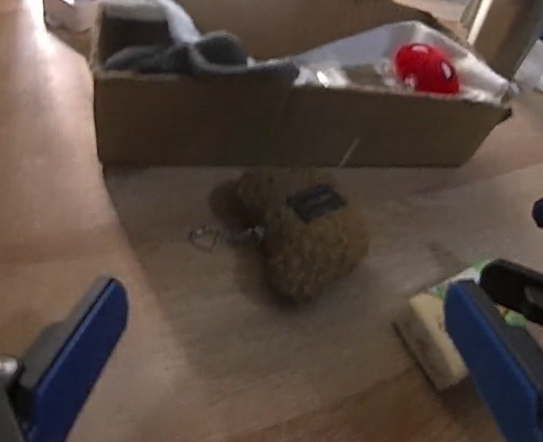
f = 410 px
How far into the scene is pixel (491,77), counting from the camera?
Roughly 23.5 cm.

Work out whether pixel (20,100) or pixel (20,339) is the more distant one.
Pixel (20,100), by depth.

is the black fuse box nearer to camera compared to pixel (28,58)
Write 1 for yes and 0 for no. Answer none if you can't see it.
none

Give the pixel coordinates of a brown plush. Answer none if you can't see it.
(308,245)

